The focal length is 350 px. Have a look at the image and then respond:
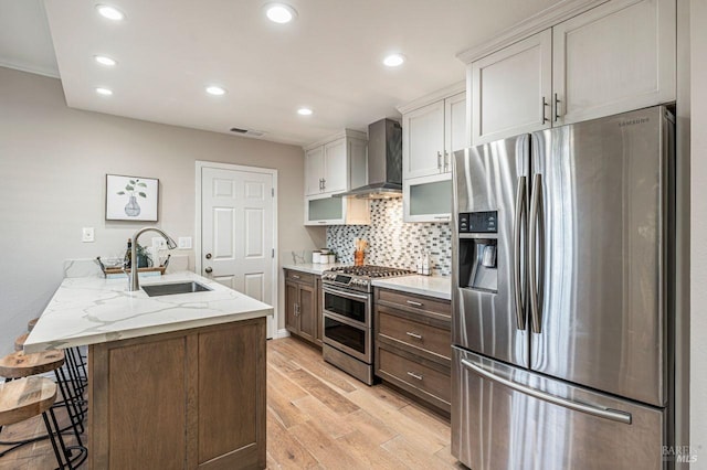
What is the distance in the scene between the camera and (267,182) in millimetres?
4258

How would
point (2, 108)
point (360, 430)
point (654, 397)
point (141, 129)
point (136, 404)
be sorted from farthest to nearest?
point (141, 129), point (2, 108), point (360, 430), point (136, 404), point (654, 397)

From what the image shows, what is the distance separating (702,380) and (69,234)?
13.8 ft

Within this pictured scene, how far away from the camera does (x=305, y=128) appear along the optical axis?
3754 mm

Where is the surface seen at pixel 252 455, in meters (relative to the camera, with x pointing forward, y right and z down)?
(1.82, -0.53, 1.15)

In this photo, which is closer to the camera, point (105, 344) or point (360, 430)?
point (105, 344)

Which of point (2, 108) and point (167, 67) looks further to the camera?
point (2, 108)

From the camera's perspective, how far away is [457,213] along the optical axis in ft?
6.38

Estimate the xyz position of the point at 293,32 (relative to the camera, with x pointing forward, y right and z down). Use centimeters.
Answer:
(193, -33, -112)

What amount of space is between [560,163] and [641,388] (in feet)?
3.07

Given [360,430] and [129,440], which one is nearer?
[129,440]

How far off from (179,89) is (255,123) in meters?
0.92

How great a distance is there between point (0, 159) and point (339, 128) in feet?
9.55

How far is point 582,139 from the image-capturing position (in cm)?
146

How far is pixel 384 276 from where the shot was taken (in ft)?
10.1

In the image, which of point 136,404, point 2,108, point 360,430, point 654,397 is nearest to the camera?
point 654,397

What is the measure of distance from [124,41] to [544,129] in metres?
2.36

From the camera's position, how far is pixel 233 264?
4.01 meters

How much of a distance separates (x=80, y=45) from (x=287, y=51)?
1.23m

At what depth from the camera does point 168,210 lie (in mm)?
3613

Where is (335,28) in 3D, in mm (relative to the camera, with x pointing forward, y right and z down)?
(1896, -99, -1126)

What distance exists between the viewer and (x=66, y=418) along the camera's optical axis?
244cm

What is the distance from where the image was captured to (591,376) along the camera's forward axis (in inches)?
56.3
